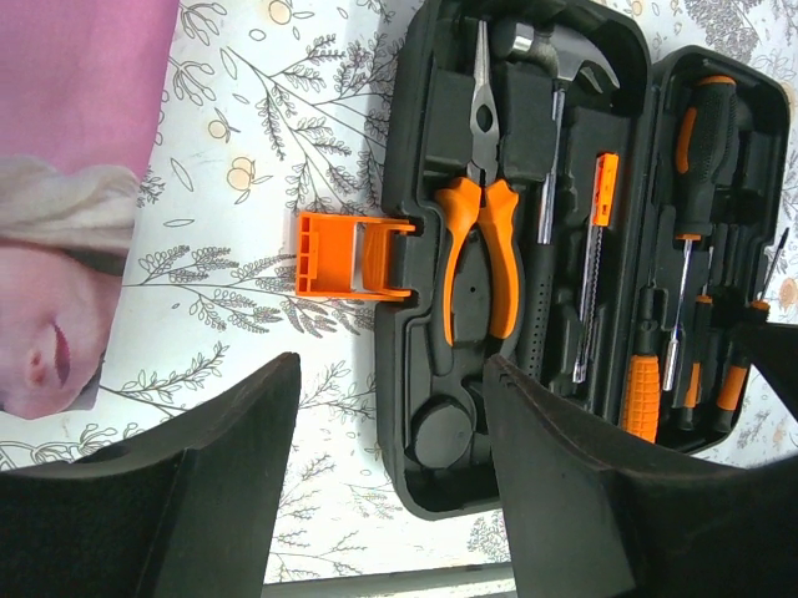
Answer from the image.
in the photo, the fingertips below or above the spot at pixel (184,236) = Below
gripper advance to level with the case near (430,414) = 31mm
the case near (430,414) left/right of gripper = Right
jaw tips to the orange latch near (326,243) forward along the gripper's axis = 75mm
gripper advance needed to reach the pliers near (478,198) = 99mm
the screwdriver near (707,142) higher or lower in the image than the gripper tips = Higher
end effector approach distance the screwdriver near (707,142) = 178mm
